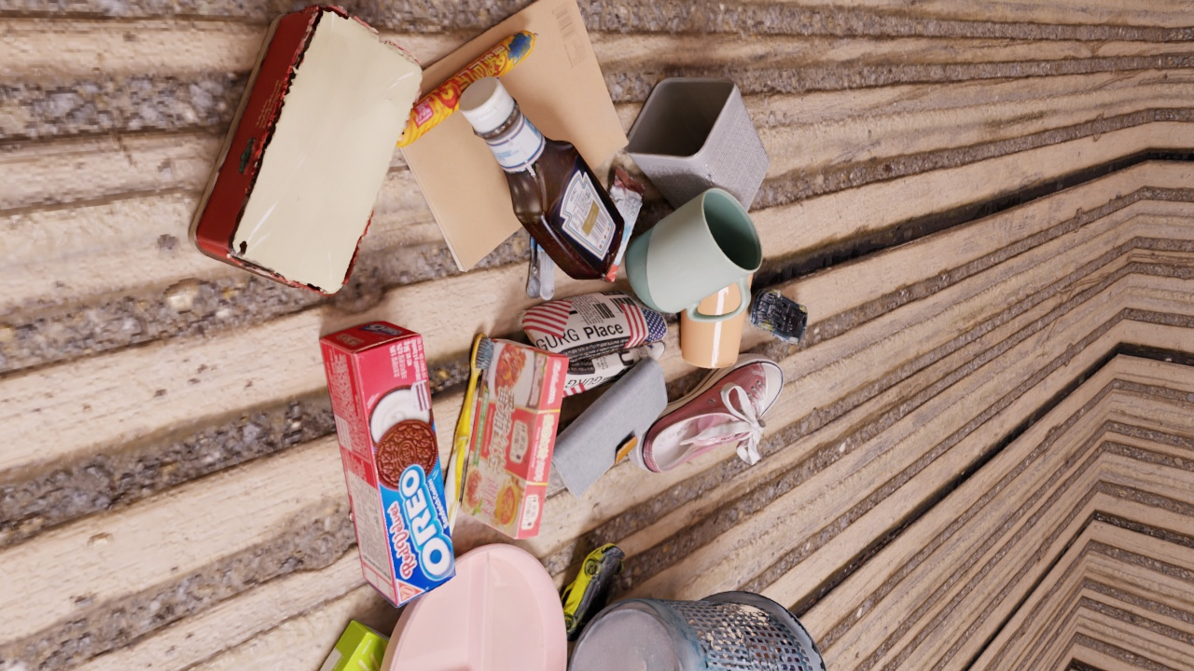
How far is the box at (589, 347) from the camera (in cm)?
78.4
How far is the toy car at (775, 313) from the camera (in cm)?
101.0
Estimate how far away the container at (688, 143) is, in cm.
81.2
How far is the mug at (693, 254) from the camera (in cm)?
78.8
